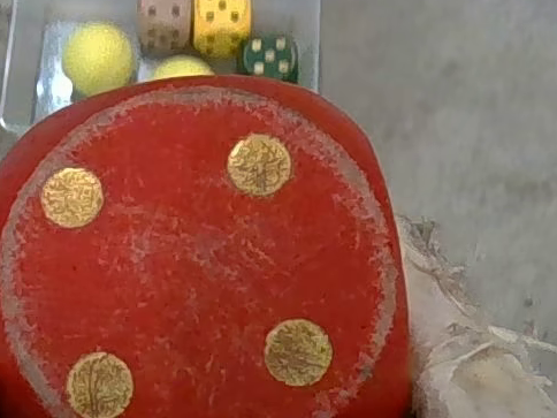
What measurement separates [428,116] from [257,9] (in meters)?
0.189

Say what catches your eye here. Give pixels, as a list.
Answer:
- red die (192, 293)

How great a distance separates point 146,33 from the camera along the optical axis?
2.240 ft

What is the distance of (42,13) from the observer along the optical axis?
716mm

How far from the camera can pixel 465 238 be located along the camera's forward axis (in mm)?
716

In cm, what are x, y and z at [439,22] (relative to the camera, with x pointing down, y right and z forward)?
(-17.8, 14.7, 77.4)

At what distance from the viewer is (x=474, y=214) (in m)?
0.724

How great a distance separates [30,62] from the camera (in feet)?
2.289

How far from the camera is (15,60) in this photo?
0.690 metres

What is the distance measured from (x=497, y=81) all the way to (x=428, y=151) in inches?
3.92

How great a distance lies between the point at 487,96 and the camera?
759 millimetres

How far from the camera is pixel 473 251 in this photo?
28.11 inches

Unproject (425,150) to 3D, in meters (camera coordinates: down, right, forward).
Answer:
(-0.053, 0.129, 0.734)
